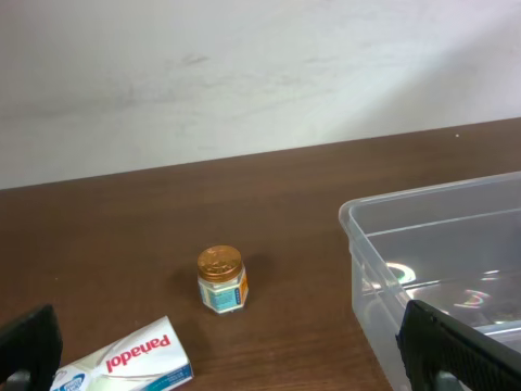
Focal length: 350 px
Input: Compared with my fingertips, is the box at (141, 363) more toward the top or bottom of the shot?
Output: Bottom
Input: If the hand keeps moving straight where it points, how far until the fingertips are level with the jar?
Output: 170 millimetres
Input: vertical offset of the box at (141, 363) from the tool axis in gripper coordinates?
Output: Down 152 millimetres
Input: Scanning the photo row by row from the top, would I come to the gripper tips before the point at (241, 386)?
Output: Yes
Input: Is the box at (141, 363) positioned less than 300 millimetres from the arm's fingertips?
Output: Yes
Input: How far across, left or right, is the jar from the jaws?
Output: Left 7 millimetres
